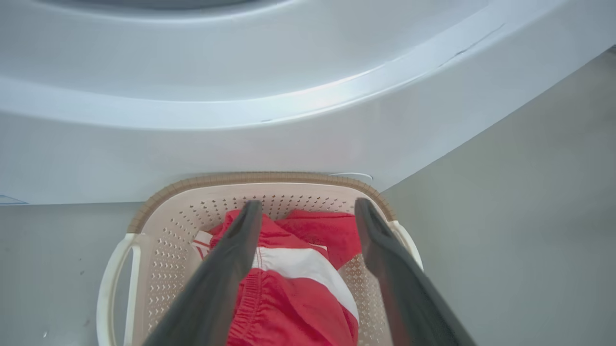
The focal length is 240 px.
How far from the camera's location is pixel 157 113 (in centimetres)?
18.6
